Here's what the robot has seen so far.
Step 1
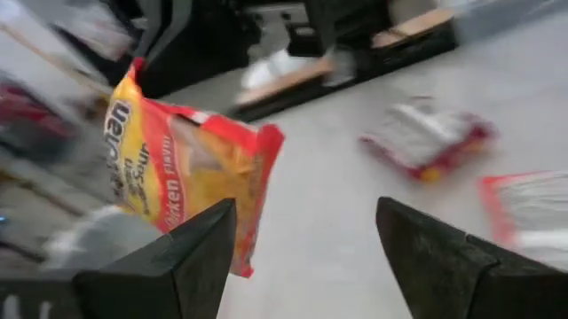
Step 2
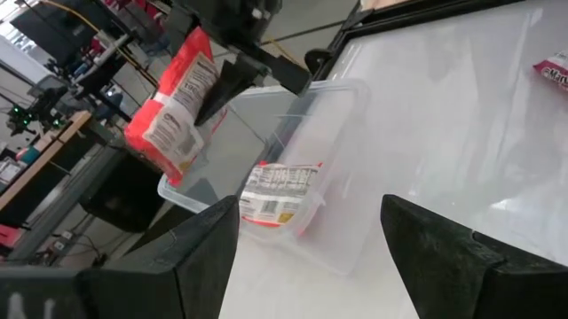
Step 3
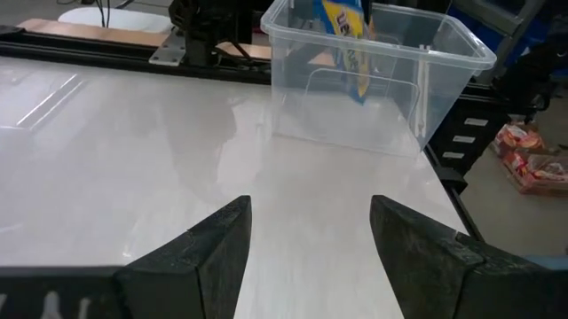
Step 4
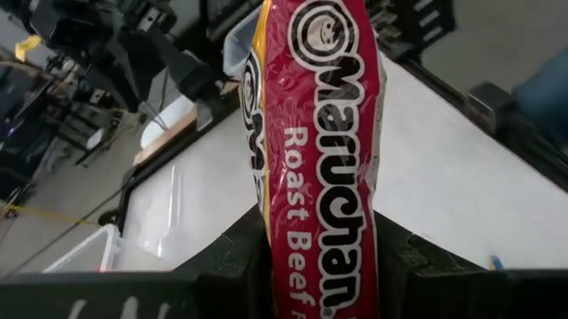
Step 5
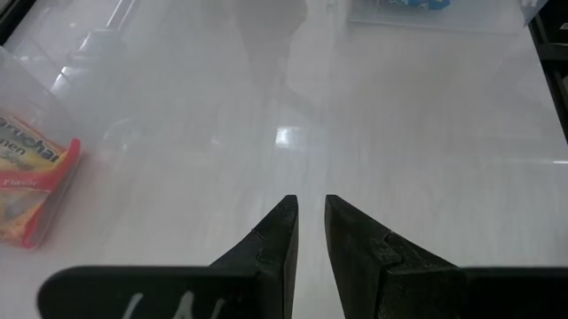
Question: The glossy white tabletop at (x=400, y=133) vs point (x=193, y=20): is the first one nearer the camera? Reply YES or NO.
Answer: YES

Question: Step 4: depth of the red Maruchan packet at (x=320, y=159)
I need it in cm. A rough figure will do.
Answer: 7 centimetres

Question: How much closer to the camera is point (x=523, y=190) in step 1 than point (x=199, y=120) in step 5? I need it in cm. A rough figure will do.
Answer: 9 centimetres

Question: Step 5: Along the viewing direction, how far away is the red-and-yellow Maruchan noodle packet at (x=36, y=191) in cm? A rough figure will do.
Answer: 28 centimetres

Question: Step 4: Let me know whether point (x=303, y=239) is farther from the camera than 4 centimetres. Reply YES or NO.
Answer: YES

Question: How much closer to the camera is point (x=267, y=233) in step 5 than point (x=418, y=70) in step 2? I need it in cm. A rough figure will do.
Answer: 41 centimetres

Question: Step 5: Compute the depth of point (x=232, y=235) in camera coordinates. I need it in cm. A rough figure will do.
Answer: 28 centimetres

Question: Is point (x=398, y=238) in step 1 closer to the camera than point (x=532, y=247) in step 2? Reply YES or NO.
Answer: YES

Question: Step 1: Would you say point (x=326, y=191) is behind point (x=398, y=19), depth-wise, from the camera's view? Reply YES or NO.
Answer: NO

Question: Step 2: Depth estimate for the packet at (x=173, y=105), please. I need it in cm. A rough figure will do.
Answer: 24 centimetres

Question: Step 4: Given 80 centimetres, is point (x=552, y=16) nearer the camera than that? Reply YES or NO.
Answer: NO

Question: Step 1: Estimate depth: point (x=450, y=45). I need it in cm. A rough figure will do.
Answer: 48 centimetres

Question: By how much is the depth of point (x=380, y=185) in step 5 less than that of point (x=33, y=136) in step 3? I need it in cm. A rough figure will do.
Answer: 7 centimetres

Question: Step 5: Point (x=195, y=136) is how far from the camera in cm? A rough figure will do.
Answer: 33 centimetres

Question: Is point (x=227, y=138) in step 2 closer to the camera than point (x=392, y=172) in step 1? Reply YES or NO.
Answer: NO

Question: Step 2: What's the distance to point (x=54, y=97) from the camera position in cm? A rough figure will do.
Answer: 241 centimetres

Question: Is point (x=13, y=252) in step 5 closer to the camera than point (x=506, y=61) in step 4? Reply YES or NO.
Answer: YES

